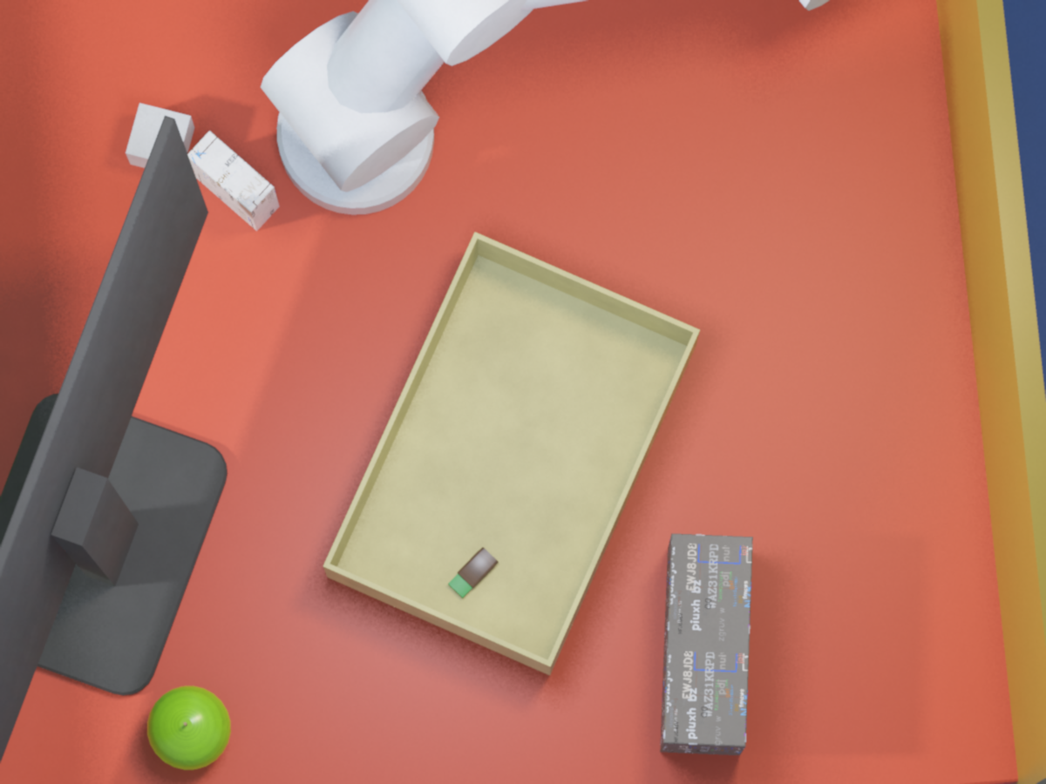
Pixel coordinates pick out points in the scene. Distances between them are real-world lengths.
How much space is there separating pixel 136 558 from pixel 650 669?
43.1cm

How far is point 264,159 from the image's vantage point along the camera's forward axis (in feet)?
11.862

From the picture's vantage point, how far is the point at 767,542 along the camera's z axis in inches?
140.32

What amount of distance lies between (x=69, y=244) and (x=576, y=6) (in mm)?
469

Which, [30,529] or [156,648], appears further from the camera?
[156,648]

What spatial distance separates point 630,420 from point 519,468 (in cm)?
10.0

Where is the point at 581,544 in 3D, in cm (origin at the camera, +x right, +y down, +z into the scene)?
(4.8, 12.6, 356.1)

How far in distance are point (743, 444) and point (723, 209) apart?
199 millimetres

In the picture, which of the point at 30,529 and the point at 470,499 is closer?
the point at 30,529

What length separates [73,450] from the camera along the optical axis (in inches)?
128.30

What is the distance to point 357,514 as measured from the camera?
3540 mm

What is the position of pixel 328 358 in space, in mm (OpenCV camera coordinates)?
(-161, -28, 3589)

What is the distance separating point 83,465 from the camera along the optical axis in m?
3.332

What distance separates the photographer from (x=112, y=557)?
3.474 metres

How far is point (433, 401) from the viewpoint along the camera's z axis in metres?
3.580

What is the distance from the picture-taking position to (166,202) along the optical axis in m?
3.284

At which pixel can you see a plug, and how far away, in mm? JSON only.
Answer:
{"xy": [473, 572], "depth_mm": 3550}

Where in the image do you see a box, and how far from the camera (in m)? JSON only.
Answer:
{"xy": [706, 645], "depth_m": 3.455}
